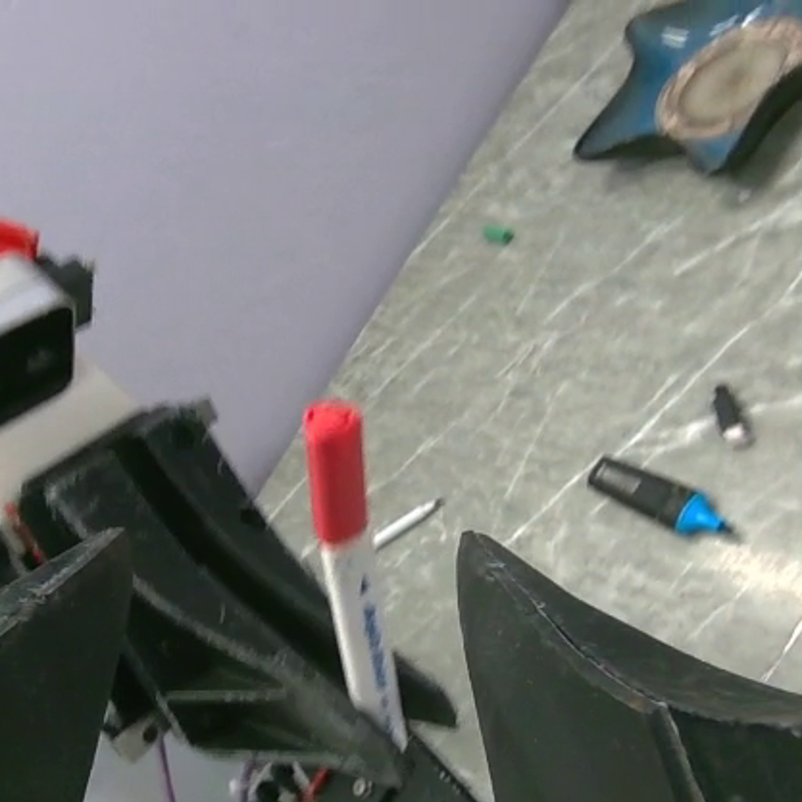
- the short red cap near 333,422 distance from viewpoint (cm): 15.2
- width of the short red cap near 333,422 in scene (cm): 1.1
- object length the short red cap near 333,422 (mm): 32
